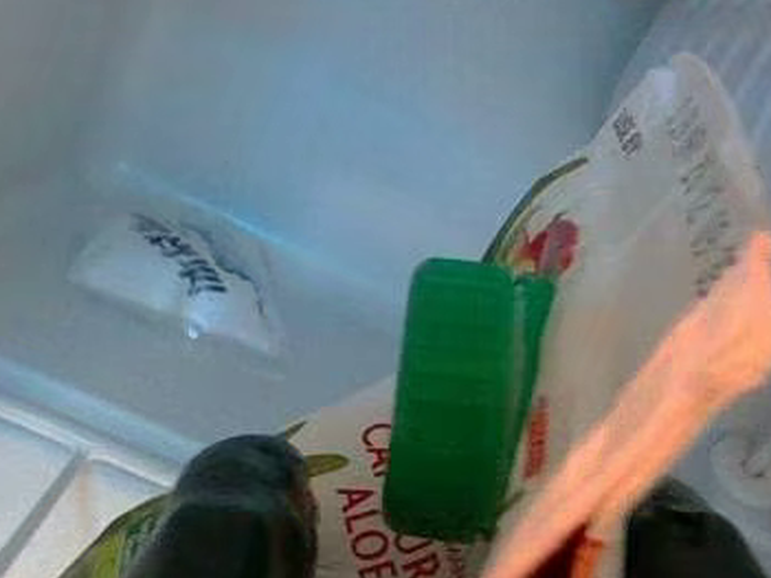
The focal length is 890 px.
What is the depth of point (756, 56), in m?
0.174
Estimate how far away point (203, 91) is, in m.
0.281
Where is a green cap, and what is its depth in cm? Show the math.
Pixel: (455, 396)
Opposite edges: (396, 388), (525, 413)
Apparent size = sqrt((525 - 396)**2 + (413 - 388)**2) = 131 px
True size ~ 1.3 cm
Depth = focal length * true size / apparent size = 890 * 1.3 / 131 = 8.8 cm
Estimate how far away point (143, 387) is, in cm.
21.3
